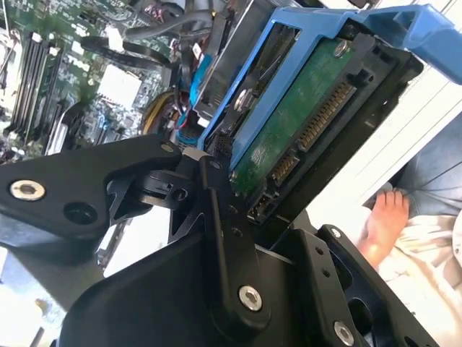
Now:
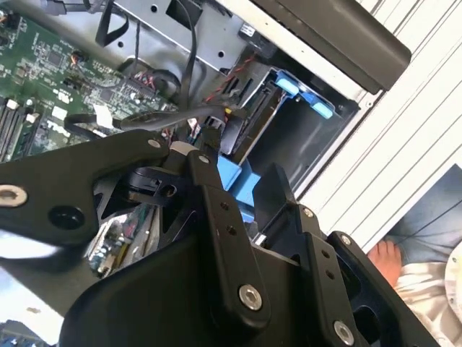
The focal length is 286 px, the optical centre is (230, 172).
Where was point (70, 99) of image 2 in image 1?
[87, 33]
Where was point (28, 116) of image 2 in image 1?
[51, 49]
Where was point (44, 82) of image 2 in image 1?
[63, 17]
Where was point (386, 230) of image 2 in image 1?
[391, 173]
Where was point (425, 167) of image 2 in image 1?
[434, 109]
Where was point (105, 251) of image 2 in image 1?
hidden
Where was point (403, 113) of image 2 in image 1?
hidden
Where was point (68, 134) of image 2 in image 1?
[87, 68]
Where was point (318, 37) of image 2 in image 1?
out of view
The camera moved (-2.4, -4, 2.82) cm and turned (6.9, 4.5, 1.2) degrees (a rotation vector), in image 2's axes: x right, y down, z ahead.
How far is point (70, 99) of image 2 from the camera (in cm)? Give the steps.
Same point in image 1: (87, 33)
Lens distortion: small
Without the rotation = (87, 33) rotated by (-6.9, -4.5, -1.2) degrees = (63, 72)
Disparity in y = 72 - 99 = -27 px
Pixels from centre = 72 - 172 = -100 px
Depth = (focal length · move down - pixels from centre · move ahead) / disparity = (286 · (-4) - (-100) · 2.82) / (-27) = (-1144 - (-282)) / (-27) = -862 / (-27) = 31.9 cm
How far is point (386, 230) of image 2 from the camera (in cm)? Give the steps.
Same point in image 1: (391, 173)
Lens distortion: small
Without the rotation = (391, 173) rotated by (-6.9, -4.5, -1.2) degrees = (364, 204)
Disparity in y = 204 - 230 = -26 px
Pixels from centre = 204 - 172 = 32 px
Depth = (focal length · move down - pixels from centre · move ahead) / disparity = (286 · (-4) - 32 · 2.82) / (-26) = (-1144 - 90.24) / (-26) = -1234.24 / (-26) = 47.5 cm
